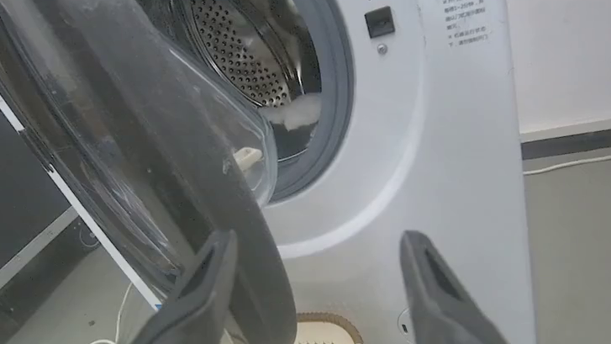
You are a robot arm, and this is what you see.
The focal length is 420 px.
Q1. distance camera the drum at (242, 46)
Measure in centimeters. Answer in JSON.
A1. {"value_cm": 82.7}

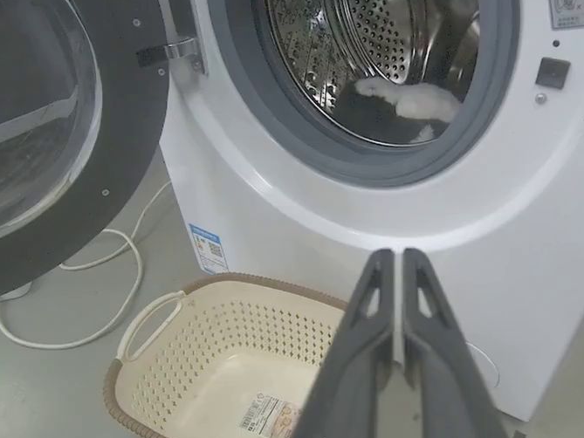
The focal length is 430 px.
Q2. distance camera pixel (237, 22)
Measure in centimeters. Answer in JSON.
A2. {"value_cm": 51.3}

